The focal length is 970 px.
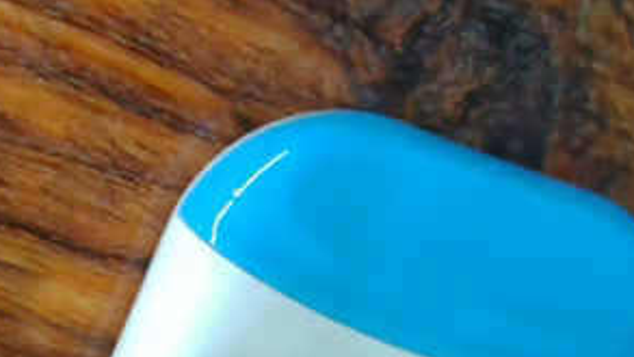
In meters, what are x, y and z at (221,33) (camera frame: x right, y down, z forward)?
(-0.024, -0.037, 0.247)

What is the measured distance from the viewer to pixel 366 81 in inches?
10.46

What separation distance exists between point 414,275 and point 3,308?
0.360 ft

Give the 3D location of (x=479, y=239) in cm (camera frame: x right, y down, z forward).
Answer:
(4.2, 1.6, 26.2)

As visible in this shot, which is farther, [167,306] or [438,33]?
[438,33]

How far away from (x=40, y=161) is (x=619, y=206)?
16.0cm

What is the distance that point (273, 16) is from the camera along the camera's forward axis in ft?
0.82

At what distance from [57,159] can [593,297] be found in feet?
0.49

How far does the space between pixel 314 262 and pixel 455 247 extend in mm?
38

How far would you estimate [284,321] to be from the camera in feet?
0.81

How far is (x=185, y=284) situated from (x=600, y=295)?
4.50 inches

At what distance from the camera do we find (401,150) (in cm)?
25.3

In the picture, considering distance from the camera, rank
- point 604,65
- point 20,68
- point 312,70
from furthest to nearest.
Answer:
point 604,65 → point 312,70 → point 20,68

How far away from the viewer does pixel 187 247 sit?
24.4 cm

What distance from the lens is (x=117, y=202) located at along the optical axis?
25.4 cm

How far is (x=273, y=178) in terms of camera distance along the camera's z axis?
9.58 inches

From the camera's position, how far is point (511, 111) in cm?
28.2

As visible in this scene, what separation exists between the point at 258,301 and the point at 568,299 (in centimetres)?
8.6

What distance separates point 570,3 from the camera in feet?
0.91

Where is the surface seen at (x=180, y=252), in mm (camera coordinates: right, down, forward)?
(-34, 19, 246)

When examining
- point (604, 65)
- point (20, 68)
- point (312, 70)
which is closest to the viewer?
point (20, 68)

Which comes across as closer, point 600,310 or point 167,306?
point 167,306

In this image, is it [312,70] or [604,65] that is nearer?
[312,70]
